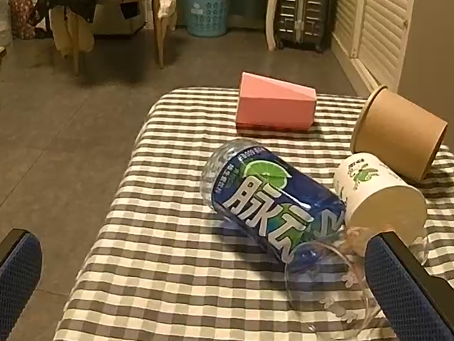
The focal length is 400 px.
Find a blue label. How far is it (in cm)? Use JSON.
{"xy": [275, 204], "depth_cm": 27.1}
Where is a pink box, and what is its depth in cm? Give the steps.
Pixel: (268, 103)
Edges: (273, 128), (279, 80)
Span in pixels = √((279 − 273)² + (128 − 80)²) = 48 px
Physical span ≈ 5.8 cm
Depth = focal length × physical span ÷ span in pixels = 400 × 5.8 ÷ 48 = 48.3 cm
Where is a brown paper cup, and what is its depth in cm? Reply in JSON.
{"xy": [393, 129], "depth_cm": 36.7}
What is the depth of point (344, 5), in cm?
214.7
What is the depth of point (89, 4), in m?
1.712
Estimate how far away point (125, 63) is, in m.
2.139
